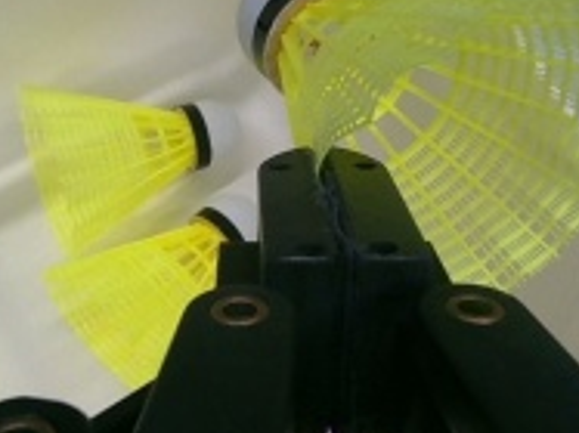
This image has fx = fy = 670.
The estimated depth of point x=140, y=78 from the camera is 29 centimetres.
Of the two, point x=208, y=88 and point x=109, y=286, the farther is point x=208, y=88.
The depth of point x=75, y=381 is 26 centimetres.
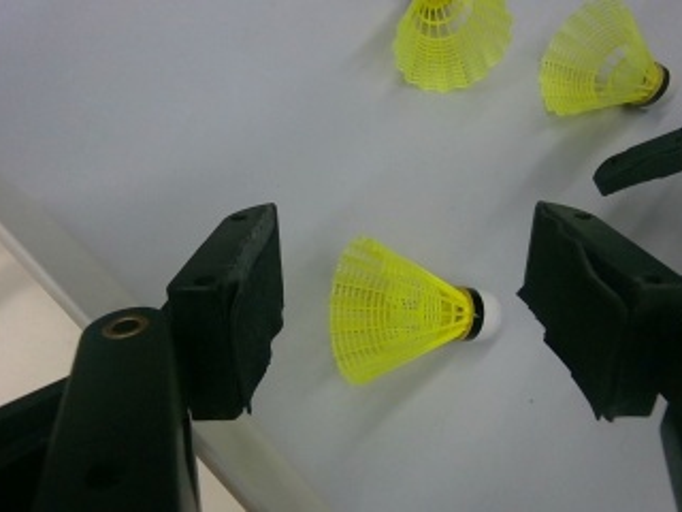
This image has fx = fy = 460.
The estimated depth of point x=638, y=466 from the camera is 23 centimetres.
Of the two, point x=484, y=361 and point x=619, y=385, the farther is point x=484, y=361.
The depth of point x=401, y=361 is 21 centimetres.
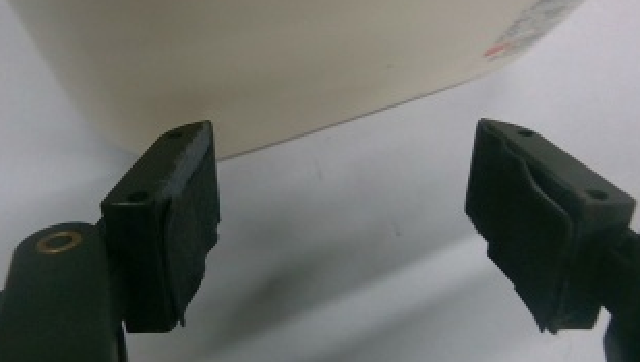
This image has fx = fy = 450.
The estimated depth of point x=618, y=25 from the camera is 21 centimetres.
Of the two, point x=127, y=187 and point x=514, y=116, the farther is point x=514, y=116.
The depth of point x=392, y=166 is 15 centimetres.
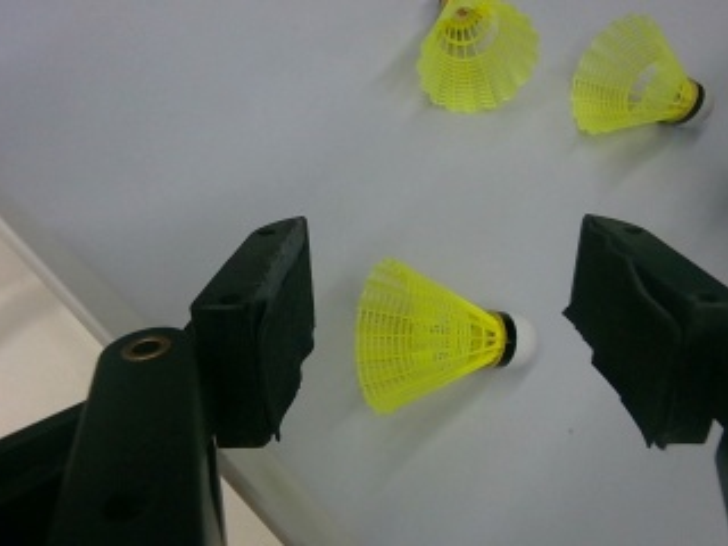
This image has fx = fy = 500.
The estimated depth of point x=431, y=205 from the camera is 27 centimetres.
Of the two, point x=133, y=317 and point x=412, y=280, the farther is point x=133, y=317.
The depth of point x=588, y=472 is 23 centimetres.
